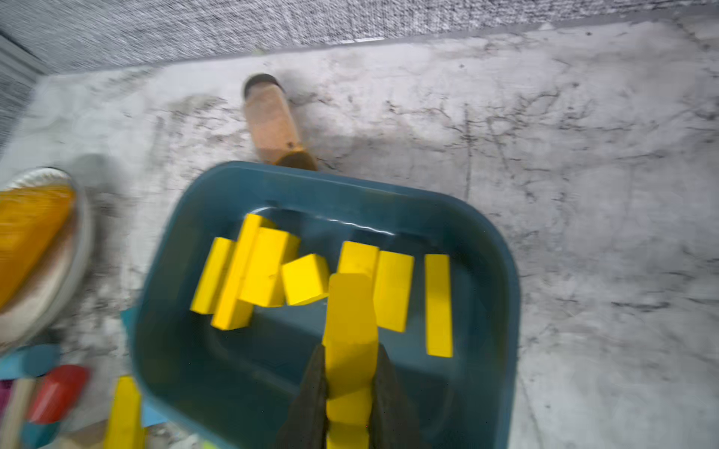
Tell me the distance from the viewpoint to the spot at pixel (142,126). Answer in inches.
That's 13.7in.
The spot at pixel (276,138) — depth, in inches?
8.9in or so.
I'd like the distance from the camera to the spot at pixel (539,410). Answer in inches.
The spot at pixel (539,410) sits about 6.5in away.
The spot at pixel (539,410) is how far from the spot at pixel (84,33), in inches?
Looks like 27.5in.
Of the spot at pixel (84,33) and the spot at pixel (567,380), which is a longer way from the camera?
Probably the spot at pixel (84,33).
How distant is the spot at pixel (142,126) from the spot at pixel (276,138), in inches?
That's roughly 10.2in.
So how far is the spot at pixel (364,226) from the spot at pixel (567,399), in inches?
Best guess: 6.8in.
